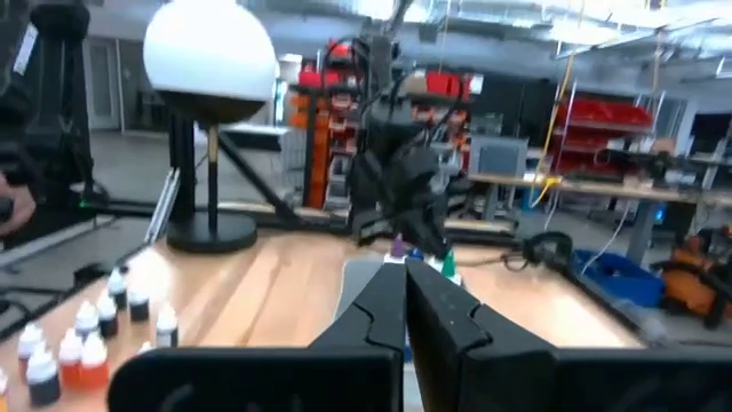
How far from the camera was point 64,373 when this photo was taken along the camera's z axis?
312 millimetres

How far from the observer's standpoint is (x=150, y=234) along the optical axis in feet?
2.108

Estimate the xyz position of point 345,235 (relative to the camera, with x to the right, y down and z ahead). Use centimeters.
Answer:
(-4.4, 5.5, 75.6)

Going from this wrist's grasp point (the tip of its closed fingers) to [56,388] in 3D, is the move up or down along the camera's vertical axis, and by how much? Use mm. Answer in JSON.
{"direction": "down", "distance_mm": 129}

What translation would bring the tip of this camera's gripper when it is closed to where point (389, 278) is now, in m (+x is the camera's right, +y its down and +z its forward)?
(-0.005, -0.002, -0.020)

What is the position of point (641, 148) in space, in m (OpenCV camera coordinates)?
(2.553, -0.560, 3.430)

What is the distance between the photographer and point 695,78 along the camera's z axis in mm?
4454

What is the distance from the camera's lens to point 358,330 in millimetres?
64

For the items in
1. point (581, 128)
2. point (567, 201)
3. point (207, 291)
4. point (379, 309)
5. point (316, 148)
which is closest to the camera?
point (379, 309)

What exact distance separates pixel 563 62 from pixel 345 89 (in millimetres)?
3602

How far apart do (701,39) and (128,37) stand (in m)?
7.010

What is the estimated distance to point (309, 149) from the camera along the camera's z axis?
8.362 ft

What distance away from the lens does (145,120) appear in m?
4.876

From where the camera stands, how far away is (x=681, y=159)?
3.132 m

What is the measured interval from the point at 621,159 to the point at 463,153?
6.827ft

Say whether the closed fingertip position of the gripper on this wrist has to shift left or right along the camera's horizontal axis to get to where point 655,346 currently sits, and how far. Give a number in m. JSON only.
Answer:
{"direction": "right", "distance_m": 0.341}

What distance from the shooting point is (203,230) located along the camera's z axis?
0.641 meters

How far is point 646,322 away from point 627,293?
7.303ft

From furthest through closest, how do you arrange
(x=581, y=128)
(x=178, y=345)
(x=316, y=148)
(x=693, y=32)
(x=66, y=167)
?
1. (x=693, y=32)
2. (x=581, y=128)
3. (x=316, y=148)
4. (x=66, y=167)
5. (x=178, y=345)

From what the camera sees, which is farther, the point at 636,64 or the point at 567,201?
the point at 636,64

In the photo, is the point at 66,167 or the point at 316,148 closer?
the point at 66,167

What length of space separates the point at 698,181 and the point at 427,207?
3.833 m

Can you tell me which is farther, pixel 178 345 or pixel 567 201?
pixel 567 201

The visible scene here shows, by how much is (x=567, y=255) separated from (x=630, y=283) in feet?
6.796

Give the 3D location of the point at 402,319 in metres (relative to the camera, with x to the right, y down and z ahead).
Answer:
(0.006, 0.021, 0.069)

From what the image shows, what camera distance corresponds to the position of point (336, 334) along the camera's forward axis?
63 mm

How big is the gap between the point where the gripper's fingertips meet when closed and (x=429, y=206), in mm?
393
